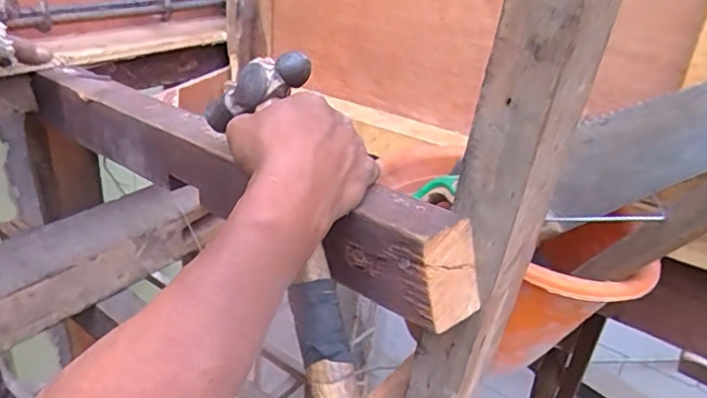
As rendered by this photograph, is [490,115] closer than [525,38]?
No

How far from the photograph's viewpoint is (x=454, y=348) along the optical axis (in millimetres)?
420

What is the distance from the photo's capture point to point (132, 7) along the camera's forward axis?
2.362 feet

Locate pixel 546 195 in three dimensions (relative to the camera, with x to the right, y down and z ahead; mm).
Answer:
(135, -2, 387)

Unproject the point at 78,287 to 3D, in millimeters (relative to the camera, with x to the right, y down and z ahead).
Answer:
(-344, 111, 691)

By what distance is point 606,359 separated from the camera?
242.2 centimetres

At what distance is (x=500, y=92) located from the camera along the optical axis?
0.327 metres

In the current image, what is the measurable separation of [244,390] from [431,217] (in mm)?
358

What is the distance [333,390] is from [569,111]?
0.226 m

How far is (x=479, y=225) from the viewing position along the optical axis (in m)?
0.372

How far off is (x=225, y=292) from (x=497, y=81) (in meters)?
0.197

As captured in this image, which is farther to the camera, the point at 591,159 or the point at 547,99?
the point at 591,159

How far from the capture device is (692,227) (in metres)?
0.388

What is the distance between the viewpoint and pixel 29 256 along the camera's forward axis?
0.688 meters

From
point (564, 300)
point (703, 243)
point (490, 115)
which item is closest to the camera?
point (490, 115)

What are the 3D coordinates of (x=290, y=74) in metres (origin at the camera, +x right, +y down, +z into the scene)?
(-0.046, -0.091, 0.404)

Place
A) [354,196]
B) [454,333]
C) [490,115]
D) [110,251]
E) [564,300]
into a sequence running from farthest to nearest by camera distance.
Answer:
[110,251]
[564,300]
[454,333]
[354,196]
[490,115]

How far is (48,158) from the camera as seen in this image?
786 millimetres

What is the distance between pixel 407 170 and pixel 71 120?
365 mm

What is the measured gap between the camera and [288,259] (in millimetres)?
307

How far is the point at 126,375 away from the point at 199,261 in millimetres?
65

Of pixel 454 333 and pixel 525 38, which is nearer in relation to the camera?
pixel 525 38

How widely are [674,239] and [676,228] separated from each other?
1.1cm
